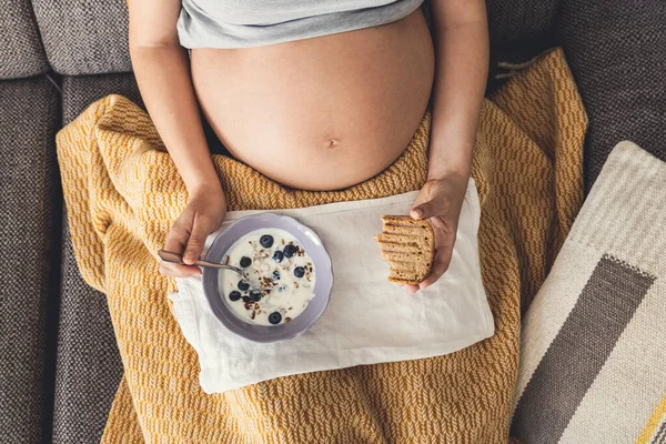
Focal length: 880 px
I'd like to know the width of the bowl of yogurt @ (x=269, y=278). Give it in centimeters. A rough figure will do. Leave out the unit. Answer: 16
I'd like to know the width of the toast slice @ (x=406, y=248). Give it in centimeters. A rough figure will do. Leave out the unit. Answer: 9
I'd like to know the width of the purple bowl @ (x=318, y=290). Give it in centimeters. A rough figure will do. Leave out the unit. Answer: 16
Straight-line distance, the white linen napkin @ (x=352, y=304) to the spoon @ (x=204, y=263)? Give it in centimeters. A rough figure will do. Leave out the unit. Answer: 21
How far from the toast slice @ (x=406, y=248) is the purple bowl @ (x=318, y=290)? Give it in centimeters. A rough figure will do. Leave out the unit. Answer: 13
